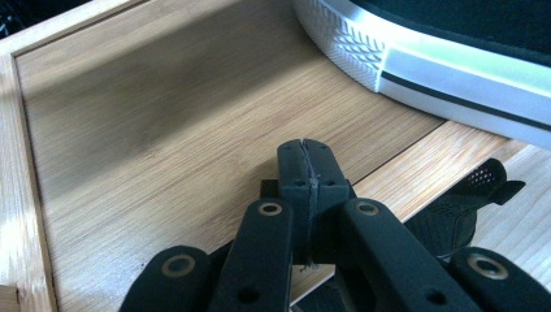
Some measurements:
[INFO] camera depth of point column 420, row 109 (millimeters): 123
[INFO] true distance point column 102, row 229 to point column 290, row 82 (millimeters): 105
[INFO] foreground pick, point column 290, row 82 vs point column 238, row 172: point column 238, row 172
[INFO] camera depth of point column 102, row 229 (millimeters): 111
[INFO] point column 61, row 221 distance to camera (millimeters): 114
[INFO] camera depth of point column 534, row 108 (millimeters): 98
